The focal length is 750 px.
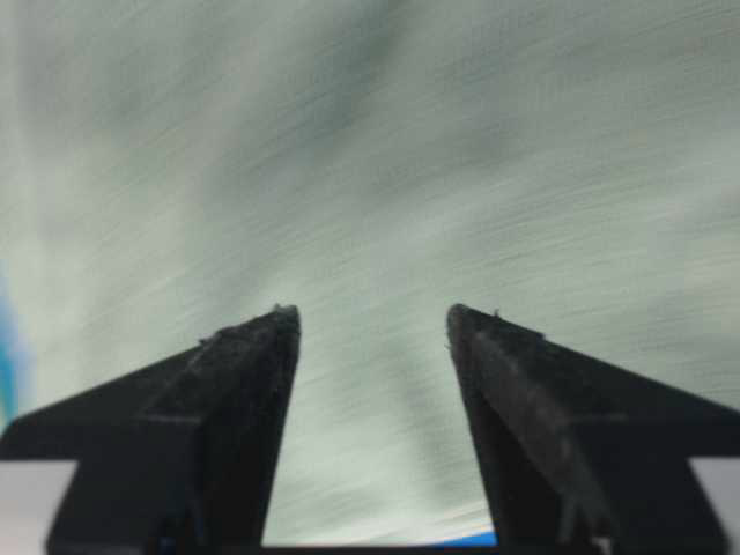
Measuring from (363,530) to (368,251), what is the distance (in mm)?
113

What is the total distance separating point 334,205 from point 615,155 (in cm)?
10.2

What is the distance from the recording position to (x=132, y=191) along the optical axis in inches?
10.96

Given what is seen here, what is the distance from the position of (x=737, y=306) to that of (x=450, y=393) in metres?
0.111

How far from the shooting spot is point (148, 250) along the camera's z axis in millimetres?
283

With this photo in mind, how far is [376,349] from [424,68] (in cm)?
10.4

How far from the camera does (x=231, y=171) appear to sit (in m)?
0.275

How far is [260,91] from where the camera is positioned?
269 mm

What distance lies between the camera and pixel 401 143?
27.0 cm

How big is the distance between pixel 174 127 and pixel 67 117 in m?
0.039

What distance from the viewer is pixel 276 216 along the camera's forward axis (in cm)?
27.8

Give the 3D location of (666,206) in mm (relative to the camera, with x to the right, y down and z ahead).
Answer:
(109, -30, 271)

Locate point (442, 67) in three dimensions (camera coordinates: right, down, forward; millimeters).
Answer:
(27, -78, 265)

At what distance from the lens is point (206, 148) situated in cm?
27.4

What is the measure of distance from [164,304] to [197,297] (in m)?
0.013

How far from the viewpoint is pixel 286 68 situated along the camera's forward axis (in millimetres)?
267

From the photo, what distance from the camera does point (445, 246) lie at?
277 mm

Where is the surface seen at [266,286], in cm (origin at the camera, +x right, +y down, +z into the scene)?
(-3.7, -0.1, 28.3)
